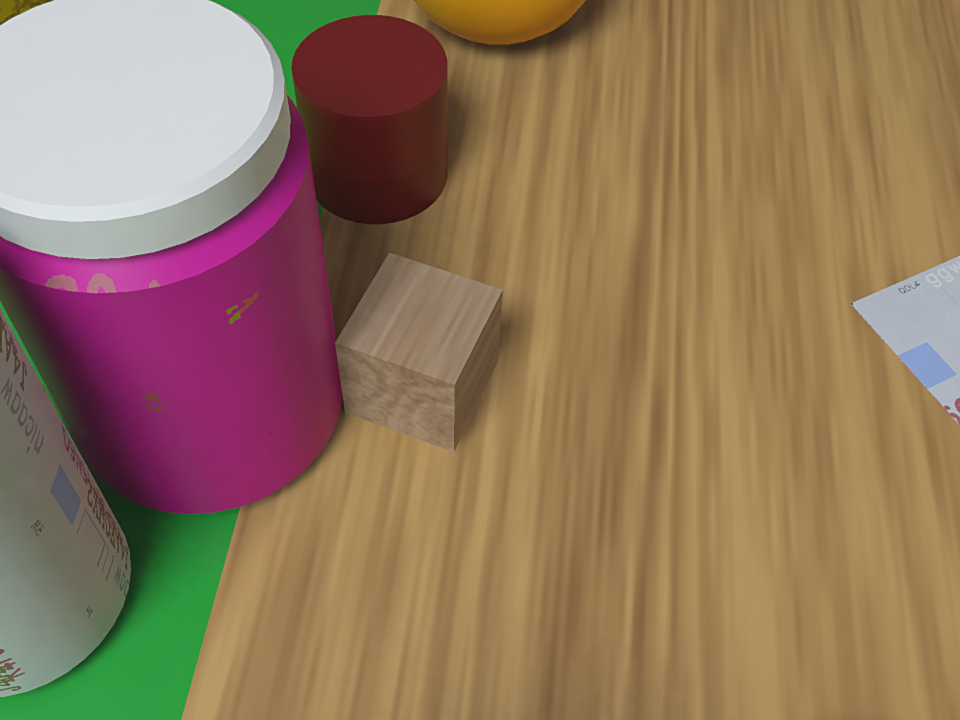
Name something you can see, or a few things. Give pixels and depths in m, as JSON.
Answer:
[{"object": "cylinder", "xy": [374, 116], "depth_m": 0.333}, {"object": "jar", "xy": [166, 248], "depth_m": 0.221}]

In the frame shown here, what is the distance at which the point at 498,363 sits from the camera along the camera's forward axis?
340 mm

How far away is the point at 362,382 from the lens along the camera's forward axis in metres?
0.309

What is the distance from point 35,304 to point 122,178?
38 millimetres

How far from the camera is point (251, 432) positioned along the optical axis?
10.89 inches

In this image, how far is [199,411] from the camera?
260 millimetres

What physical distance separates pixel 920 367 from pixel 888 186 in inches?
3.16

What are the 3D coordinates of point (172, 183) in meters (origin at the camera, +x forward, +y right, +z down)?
(0.211, -0.060, -0.035)

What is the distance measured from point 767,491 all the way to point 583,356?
7.0 centimetres

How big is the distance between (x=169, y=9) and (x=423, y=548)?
154 millimetres

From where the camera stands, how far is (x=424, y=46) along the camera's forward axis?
35.3cm

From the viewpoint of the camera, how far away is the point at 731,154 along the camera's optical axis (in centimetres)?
39.6

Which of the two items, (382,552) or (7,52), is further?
(382,552)

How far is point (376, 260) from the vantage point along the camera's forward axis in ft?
1.190

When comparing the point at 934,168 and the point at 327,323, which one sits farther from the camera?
the point at 934,168

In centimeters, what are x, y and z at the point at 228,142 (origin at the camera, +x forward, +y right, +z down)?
(21.8, -5.1, -4.4)

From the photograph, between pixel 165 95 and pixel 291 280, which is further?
pixel 291 280

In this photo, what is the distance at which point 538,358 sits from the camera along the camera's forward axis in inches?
13.43
